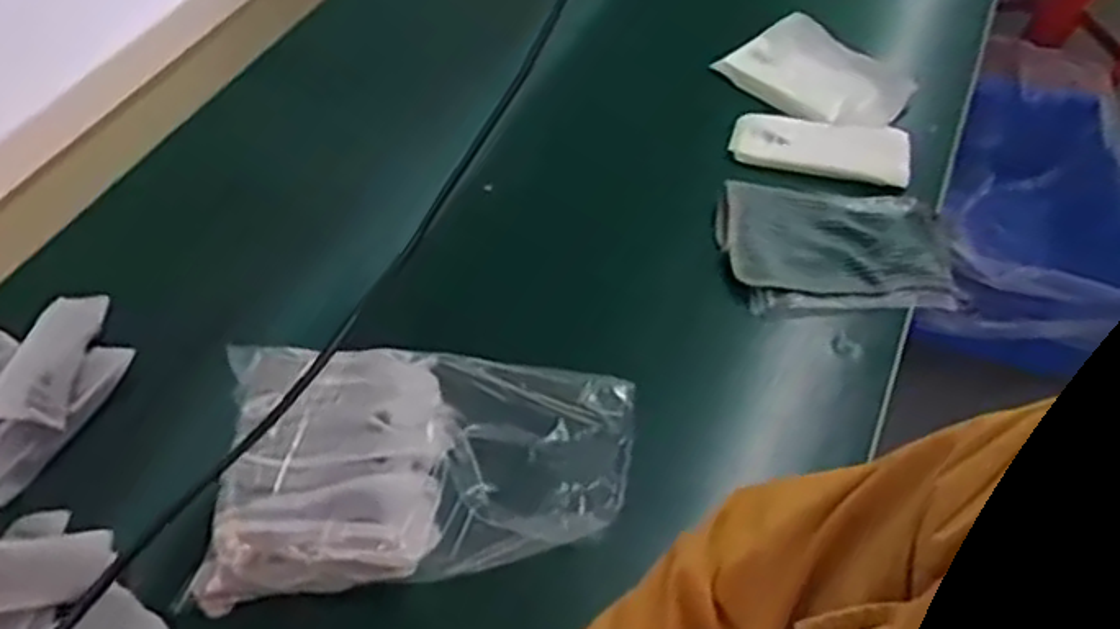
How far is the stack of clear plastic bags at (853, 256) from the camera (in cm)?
96.4
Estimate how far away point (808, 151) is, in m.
1.062
